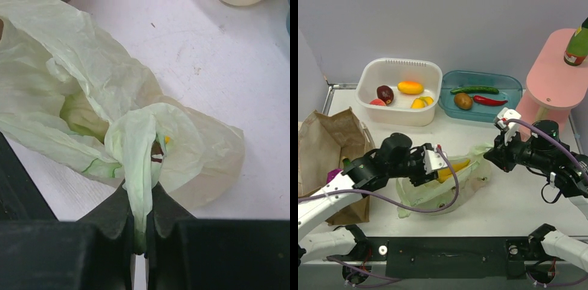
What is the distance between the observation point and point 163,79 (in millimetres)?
474

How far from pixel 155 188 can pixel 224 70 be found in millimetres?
412

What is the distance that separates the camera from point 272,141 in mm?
437

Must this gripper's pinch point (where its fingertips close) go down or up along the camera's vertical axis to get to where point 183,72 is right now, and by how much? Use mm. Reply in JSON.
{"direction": "up", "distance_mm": 150}

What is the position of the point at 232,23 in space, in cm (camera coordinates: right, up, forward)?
(16.5, 22.8, 48.7)

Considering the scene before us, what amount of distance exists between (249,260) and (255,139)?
0.447 m

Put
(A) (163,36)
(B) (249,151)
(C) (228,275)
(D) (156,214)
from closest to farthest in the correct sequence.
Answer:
(C) (228,275) → (D) (156,214) → (B) (249,151) → (A) (163,36)

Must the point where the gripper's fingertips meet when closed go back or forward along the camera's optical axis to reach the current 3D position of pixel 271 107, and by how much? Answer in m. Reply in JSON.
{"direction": "forward", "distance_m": 0.299}

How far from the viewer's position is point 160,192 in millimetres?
107

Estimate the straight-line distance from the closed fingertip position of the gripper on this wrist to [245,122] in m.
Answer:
0.350

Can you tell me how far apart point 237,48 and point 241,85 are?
72 millimetres

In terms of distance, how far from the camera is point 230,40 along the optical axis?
18.89 inches

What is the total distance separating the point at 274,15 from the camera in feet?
1.586

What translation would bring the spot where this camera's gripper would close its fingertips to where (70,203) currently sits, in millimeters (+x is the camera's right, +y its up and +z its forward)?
(-123, -80, 293)

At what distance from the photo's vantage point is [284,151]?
432 millimetres

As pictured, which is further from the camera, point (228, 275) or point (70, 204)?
point (70, 204)

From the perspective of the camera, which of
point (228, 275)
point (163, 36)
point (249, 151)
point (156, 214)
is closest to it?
point (228, 275)

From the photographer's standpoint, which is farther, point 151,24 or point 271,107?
point 151,24

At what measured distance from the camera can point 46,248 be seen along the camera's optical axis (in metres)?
0.030

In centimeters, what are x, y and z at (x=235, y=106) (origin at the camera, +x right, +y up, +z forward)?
(15.8, 6.8, 45.4)

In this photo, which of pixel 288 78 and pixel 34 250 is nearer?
pixel 34 250

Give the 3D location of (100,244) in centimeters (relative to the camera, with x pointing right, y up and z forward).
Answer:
(-0.6, -1.5, 3.8)

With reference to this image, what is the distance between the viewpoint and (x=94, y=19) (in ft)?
1.675

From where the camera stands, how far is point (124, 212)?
8.7 centimetres

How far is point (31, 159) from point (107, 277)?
18.11 inches

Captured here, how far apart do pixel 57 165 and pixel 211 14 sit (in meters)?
0.399
